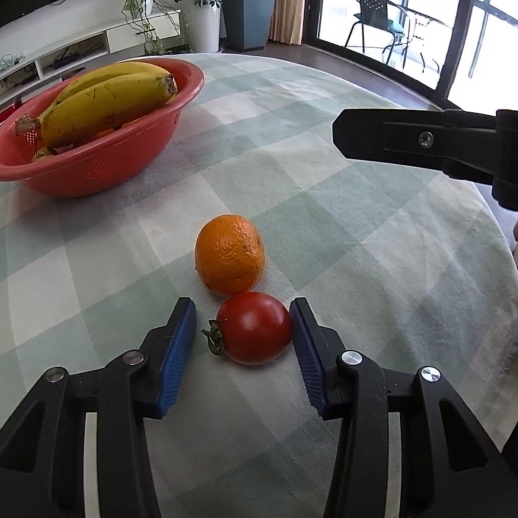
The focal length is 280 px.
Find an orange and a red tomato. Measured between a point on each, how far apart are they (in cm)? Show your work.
Orange: at (228, 245), depth ≈ 11.7 cm
Red tomato: at (251, 329), depth ≈ 10.3 cm
Difference across the image ≈ 3.3 cm
Depth difference = 11.7 - 10.3 = 1.4 cm
Distance = √(difference across the image² + depth difference²) = √(3.3² + 1.4²) = 3.6 cm
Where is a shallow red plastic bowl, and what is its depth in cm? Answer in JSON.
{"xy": [103, 163], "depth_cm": 14.8}
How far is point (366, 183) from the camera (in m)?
0.187
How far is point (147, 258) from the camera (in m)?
0.148
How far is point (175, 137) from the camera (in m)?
0.221
